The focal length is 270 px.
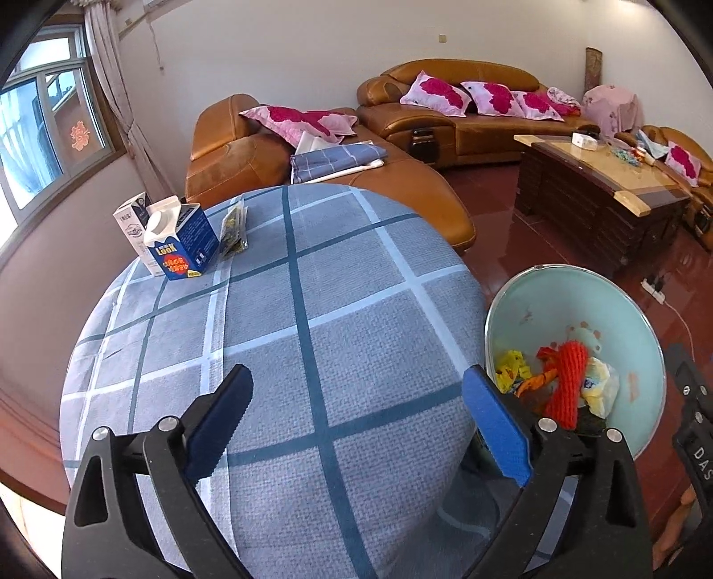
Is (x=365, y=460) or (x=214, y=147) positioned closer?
(x=365, y=460)

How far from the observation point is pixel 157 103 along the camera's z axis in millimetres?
1507

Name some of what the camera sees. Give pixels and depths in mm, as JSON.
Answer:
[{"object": "blue milk carton", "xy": [180, 242], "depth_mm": 296}, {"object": "white carton", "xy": [132, 220], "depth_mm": 284}, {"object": "blue checked cloth", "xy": [276, 338], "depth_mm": 239}, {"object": "flat wrapper", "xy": [234, 227], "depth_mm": 370}]

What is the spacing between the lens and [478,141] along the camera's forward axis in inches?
62.10

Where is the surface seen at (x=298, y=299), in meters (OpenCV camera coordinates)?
(-0.058, 0.006, 0.268)

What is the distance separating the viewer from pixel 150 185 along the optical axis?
1777mm

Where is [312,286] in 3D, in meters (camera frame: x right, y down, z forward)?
(-0.045, -0.007, 0.276)

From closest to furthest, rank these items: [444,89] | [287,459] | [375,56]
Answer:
[287,459] < [444,89] < [375,56]

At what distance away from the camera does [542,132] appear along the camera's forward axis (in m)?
1.532

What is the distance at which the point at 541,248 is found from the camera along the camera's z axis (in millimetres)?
1120

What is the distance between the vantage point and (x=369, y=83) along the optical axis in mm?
1830

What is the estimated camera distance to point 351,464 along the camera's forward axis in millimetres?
148

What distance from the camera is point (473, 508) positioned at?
182 mm

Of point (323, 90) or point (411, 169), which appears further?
point (323, 90)

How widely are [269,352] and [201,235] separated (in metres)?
0.222

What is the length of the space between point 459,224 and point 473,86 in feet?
6.295

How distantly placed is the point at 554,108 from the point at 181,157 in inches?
139.57

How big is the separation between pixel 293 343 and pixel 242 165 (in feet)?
3.336
